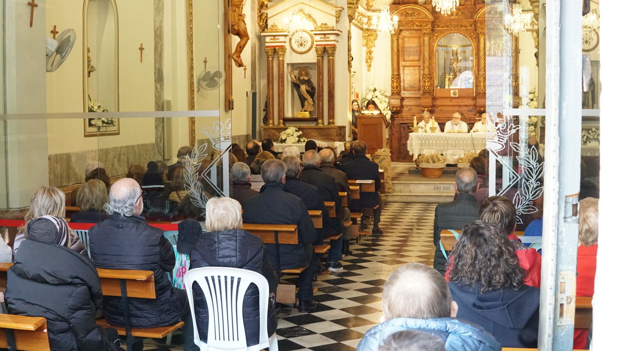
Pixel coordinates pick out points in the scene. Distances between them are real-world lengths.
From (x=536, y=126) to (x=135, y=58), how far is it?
3.36m

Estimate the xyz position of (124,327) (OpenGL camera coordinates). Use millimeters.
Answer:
(-1110, -902, -3961)

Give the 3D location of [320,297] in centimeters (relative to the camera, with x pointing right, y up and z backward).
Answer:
(8, -113, -623)

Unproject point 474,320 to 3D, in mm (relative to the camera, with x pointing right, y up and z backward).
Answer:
(733, -655, -3023)

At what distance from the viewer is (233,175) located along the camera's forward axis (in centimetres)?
640

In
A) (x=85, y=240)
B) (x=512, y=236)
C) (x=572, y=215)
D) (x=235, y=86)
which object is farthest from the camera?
(x=235, y=86)

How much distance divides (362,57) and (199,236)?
45.4 ft

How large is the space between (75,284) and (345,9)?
1129 cm

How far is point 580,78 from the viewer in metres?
2.35

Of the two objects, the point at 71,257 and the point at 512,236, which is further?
the point at 512,236

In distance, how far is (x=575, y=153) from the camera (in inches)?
92.1

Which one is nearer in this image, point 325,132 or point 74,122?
point 74,122

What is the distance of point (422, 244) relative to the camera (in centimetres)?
884

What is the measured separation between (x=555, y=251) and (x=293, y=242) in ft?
10.6

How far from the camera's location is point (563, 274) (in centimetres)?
238

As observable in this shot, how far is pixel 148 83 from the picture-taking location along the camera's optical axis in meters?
5.69

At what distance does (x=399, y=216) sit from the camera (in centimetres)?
1142

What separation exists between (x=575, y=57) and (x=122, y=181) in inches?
110

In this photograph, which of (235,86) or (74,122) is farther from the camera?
(235,86)

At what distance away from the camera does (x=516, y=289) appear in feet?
9.72

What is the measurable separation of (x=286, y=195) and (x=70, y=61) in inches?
116

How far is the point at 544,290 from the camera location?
2.41 metres

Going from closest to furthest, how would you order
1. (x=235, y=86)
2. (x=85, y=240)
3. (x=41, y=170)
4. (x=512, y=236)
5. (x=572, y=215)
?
(x=572, y=215), (x=512, y=236), (x=85, y=240), (x=41, y=170), (x=235, y=86)
